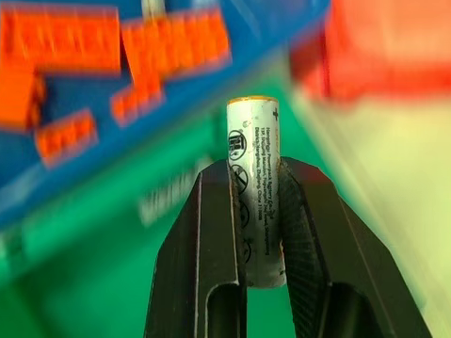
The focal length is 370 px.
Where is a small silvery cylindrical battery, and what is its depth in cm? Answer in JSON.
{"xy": [253, 116], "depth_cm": 9.1}
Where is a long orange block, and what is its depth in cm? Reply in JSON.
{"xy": [61, 39], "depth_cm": 19.6}
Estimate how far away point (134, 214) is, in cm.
19.9
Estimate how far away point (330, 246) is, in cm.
6.2
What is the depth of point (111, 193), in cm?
13.9
